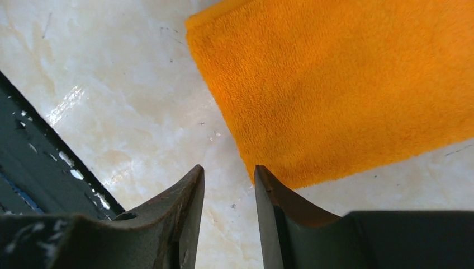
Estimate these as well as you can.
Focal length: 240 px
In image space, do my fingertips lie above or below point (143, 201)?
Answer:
In the frame, the fingertips are above point (143, 201).
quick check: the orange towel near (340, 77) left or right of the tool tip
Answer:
It's right for the orange towel.
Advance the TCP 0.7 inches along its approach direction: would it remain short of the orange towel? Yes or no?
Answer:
Yes
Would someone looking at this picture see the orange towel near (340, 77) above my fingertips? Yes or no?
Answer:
Yes.
